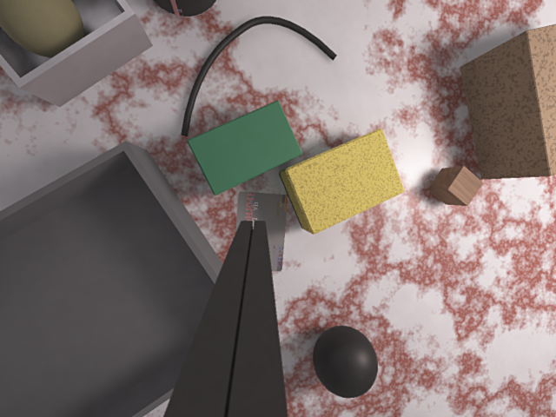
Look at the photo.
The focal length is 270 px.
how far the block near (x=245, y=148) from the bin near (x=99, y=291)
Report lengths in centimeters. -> About 20.5 cm.
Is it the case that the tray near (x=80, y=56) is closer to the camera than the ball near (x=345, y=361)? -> Yes.
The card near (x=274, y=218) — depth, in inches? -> About 11.6 in.
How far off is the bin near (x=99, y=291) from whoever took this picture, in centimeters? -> About 26.8 cm.
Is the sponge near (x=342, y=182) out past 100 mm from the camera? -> Yes.
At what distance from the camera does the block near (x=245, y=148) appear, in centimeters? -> About 24.0 cm.
